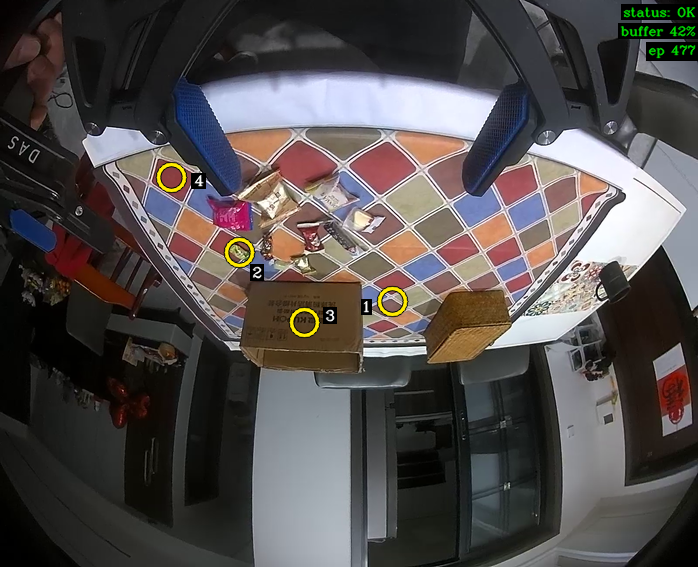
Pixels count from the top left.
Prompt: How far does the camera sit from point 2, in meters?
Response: Roughly 0.455 meters.

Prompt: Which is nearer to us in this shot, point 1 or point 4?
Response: Point 4.

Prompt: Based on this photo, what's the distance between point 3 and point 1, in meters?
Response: Roughly 0.226 meters.

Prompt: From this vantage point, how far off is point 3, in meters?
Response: Roughly 0.490 meters.

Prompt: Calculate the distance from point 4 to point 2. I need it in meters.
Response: Roughly 0.184 meters.

